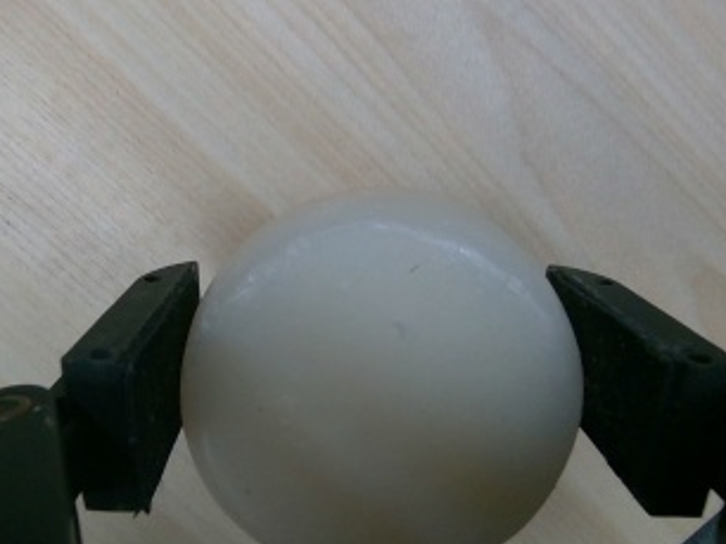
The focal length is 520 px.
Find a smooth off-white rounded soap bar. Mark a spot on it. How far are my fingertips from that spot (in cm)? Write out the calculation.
Where the fingertips would meet: pixel (364, 305), depth ≈ 11.2 cm
Smooth off-white rounded soap bar: pixel (383, 386), depth ≈ 7.7 cm
Forward = object depth - fingertip depth = 7.7 - 11.2 = -3.5 cm
Right of the fingertips ≈ 0.0 cm
Down from the fingertips ≈ 1.0 cm
Straight-line distance = sqrt(forward^2 + right^2 + down^2) = sqrt((-3.5)^2 + 0.0^2 + 1.0^2) = 3.6 cm
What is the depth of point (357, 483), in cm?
8.0
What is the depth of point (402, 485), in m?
0.079
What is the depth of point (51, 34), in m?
0.122
